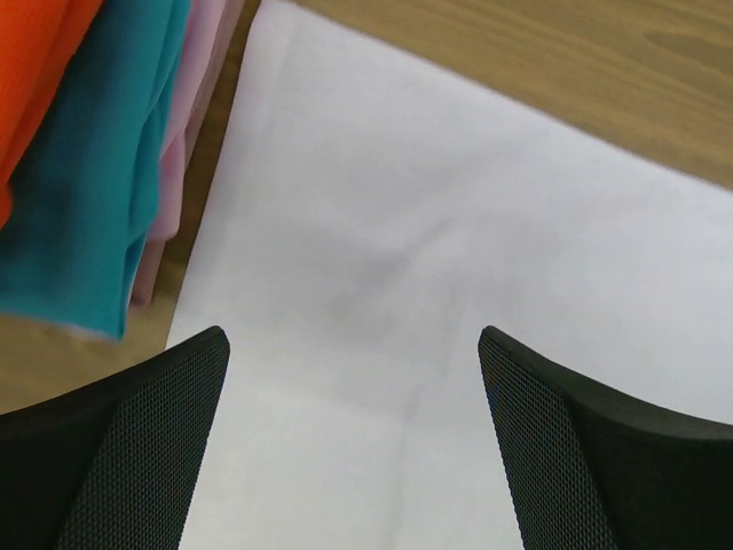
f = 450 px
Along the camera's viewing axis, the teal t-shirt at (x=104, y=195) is 6.0 inches out.
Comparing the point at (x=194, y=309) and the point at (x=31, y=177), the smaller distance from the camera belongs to the point at (x=31, y=177).
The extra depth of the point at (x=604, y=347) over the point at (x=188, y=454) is 4.5 inches.
